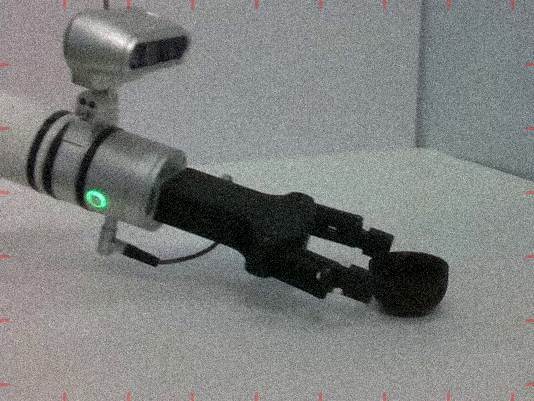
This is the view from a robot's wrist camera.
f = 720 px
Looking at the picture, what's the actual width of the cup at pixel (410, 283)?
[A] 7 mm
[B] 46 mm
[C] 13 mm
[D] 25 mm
[B]
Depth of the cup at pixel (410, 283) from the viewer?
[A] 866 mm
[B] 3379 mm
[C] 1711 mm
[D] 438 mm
[D]
